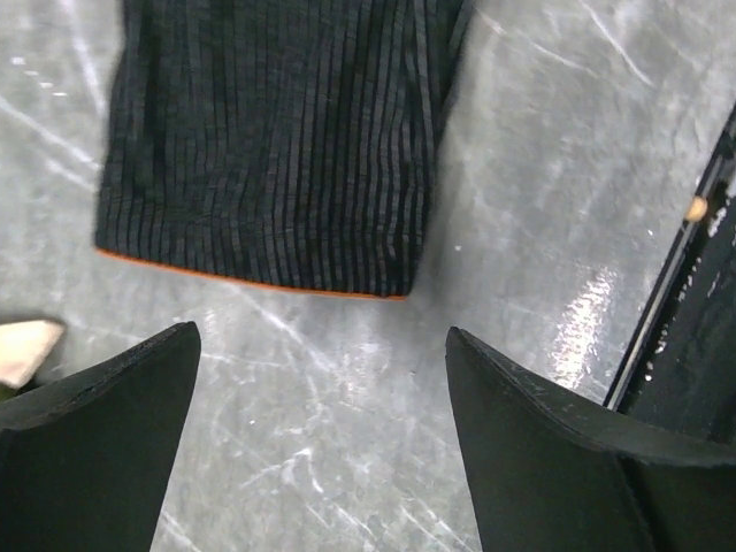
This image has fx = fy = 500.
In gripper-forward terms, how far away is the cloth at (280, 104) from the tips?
Something like 11.2 centimeters.
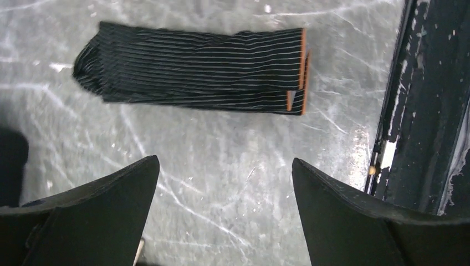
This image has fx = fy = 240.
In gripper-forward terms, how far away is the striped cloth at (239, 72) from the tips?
Something like 12.9 centimeters.
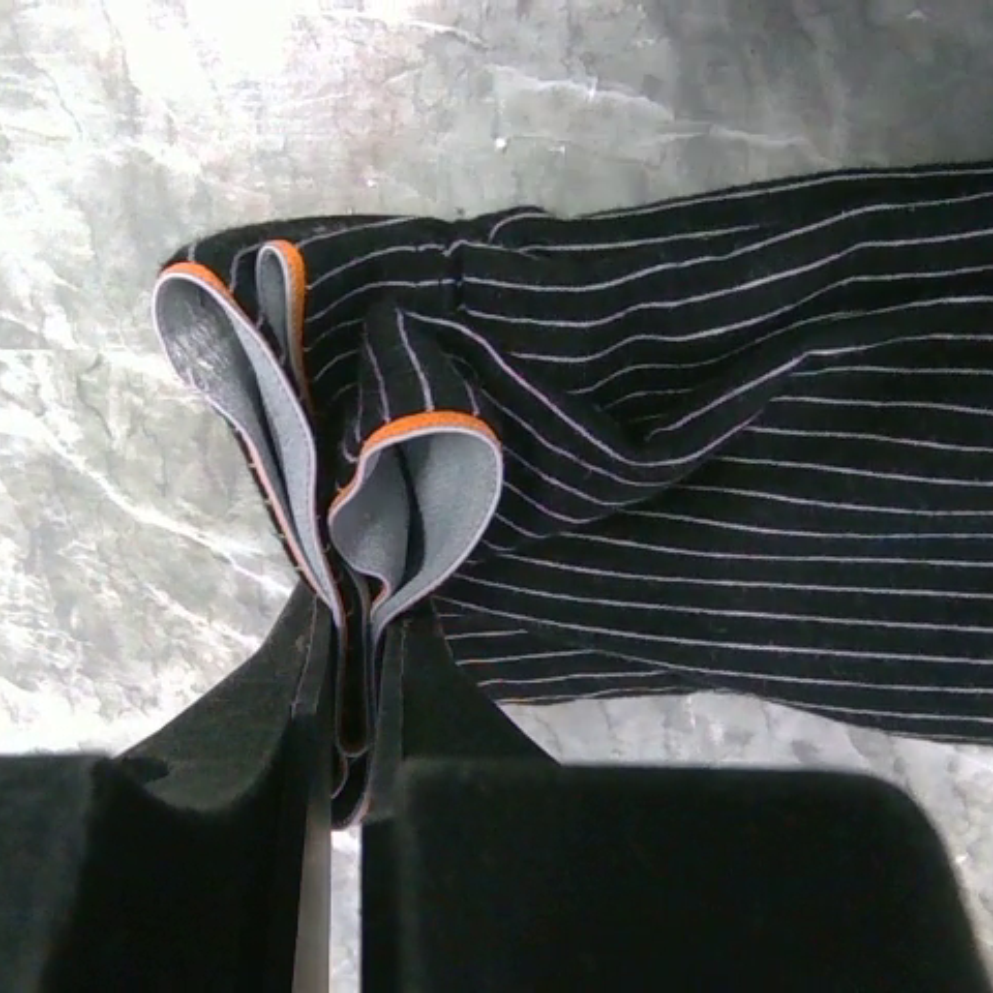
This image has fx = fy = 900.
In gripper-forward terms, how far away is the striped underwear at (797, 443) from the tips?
Something like 0.9 centimeters.
